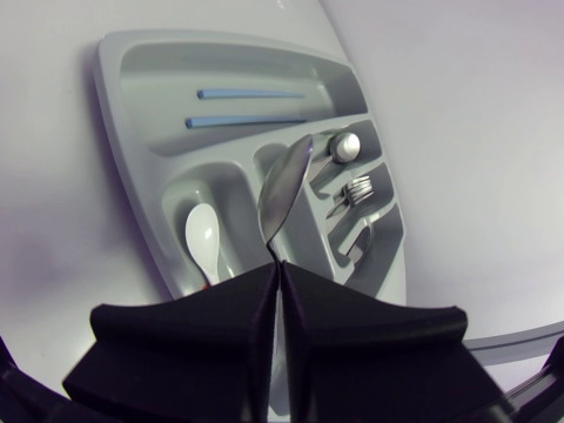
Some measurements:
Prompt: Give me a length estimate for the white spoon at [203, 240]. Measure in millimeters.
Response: around 44 millimeters

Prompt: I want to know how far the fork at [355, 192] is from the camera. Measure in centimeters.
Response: around 36.5 centimeters

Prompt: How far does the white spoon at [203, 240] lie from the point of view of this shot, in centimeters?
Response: around 17.1 centimeters

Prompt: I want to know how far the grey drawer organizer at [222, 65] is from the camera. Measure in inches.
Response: around 7.7 inches

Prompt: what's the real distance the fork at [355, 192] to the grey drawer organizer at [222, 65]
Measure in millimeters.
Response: around 248 millimeters

